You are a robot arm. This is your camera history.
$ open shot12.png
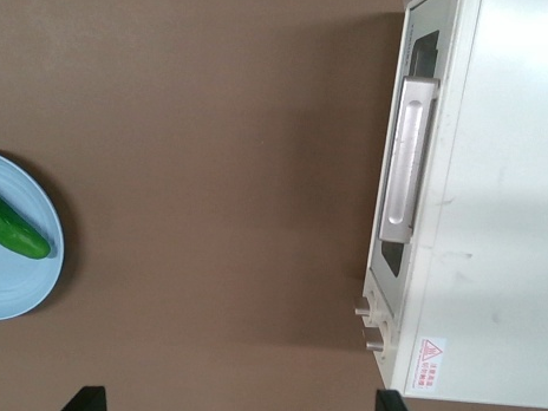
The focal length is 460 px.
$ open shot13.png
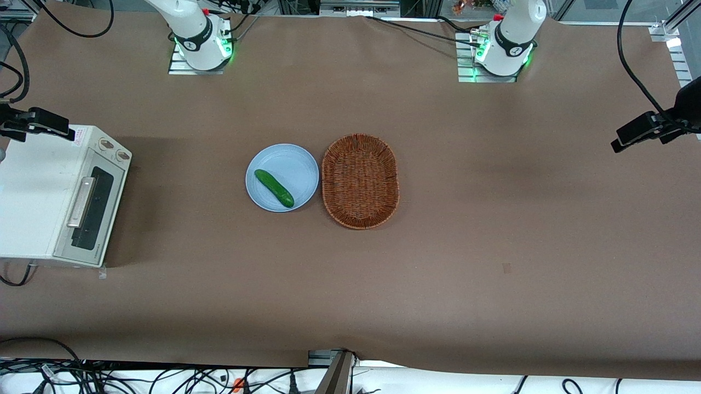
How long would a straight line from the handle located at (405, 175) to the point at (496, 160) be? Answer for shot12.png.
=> 0.068 meters
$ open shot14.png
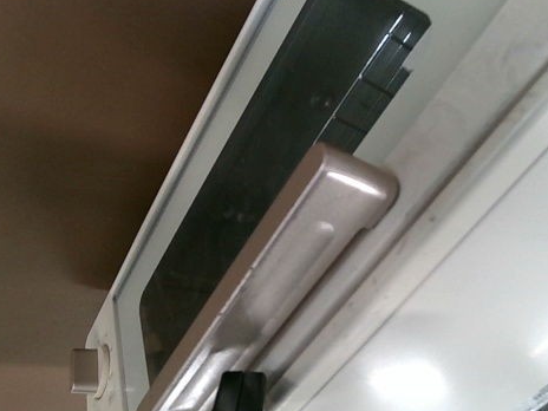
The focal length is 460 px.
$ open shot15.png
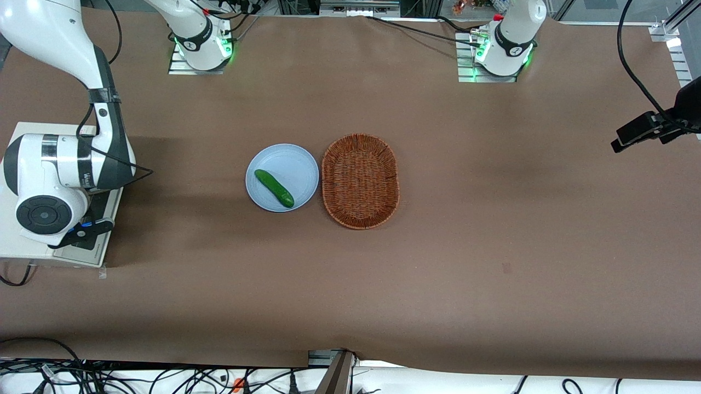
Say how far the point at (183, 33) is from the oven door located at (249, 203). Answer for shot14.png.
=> 0.124 meters
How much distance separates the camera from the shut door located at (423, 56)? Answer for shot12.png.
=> 0.414 meters
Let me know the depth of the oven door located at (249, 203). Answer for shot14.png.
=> 0.207 meters
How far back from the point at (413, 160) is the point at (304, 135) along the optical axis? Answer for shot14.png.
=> 0.055 meters
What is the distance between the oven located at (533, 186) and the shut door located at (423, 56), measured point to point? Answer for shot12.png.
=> 0.151 meters
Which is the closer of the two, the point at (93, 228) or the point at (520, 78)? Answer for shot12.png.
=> the point at (520, 78)
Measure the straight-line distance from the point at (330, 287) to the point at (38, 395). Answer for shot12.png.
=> 0.444 meters
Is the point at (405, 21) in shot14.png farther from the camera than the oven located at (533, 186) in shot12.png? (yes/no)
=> no
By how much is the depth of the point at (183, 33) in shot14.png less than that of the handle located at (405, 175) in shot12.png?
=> 0.098 meters
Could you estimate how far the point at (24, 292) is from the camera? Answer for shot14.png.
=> 0.346 meters
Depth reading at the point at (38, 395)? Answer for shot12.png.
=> 0.634 meters
